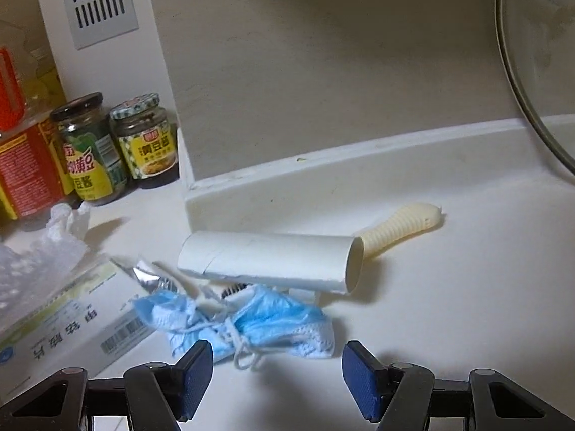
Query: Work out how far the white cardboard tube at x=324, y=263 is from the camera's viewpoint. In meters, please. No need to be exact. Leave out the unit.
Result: 0.20
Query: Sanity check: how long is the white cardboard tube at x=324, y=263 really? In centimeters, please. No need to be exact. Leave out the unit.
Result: 11
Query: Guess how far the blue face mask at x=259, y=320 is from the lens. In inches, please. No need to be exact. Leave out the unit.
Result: 8
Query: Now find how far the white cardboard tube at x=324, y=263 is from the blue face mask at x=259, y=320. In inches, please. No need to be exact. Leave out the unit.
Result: 2
